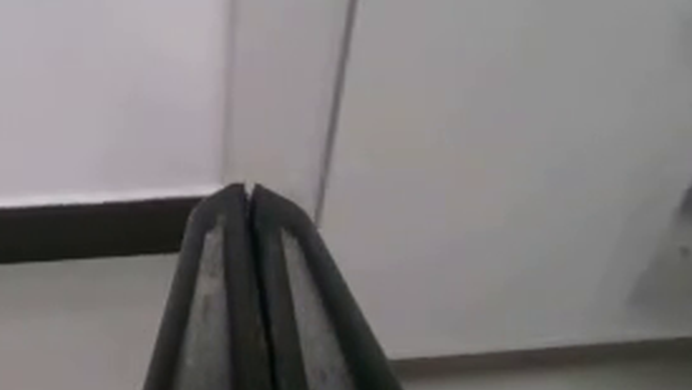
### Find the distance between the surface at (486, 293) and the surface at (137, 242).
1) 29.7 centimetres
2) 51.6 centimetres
1

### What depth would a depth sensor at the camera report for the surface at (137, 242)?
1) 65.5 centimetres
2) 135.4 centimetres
1

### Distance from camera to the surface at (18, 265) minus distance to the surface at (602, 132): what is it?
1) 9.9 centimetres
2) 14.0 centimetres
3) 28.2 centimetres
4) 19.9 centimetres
4

